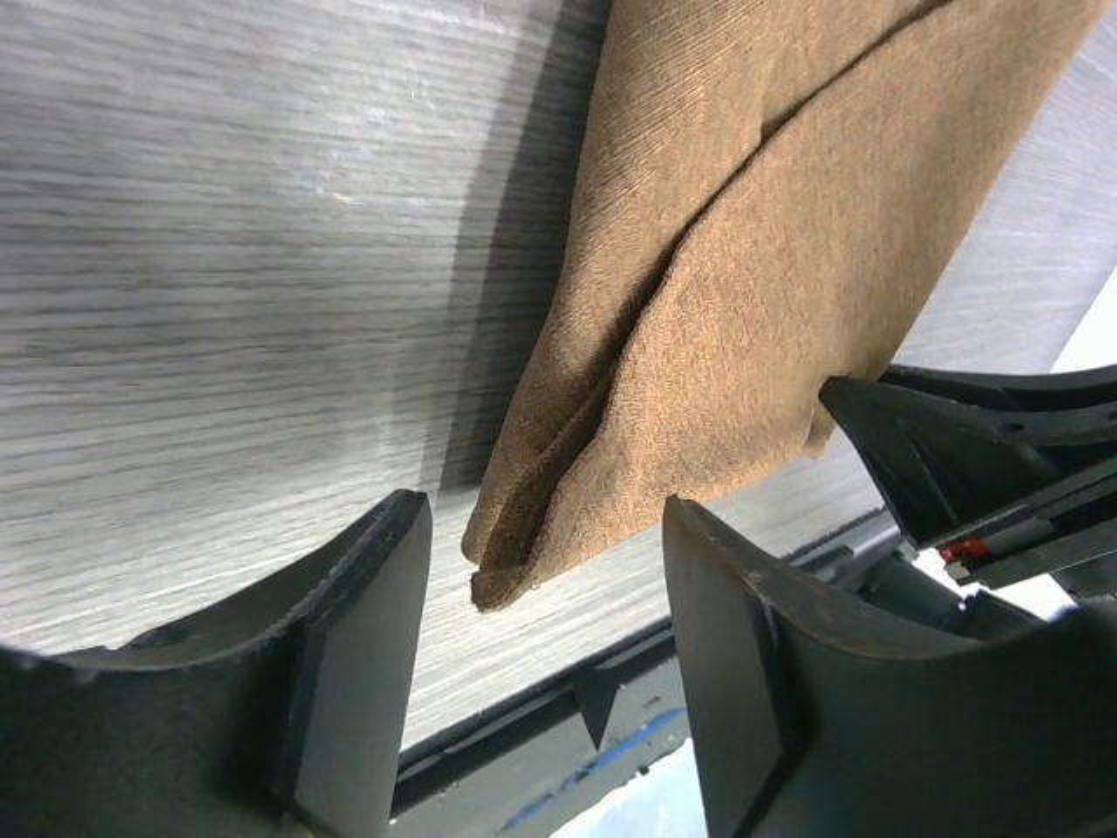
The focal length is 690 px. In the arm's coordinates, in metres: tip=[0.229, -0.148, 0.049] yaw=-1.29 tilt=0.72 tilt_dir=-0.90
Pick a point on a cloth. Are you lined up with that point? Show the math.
Cloth: pixel (793, 157)
Going straight down, the gripper lands at: (446, 424)
Gap right in the image ≈ 0.112 m
Gap up in the image ≈ 0.051 m
Image right, in the arm's axes = (cos(yaw), sin(yaw)) = (cos(-1.29), sin(-1.29)) = (0.277, -0.961)
Image up, in the arm's axes = (-sin(yaw), cos(yaw)) = (0.961, 0.277)
Move = gap right · image right + gap up · image up = 0.112 · (0.277, -0.961) + 0.051 · (0.961, 0.277) = (0.080, -0.094) m
Goal = tip + move = (0.229, -0.148) + (0.080, -0.094) = (0.309, -0.242) m
Length of the move = √(0.080² + (-0.094)²) = 0.123 m
Lined up (within 0.02 m)? 0.123 ≥ 0.02, so no
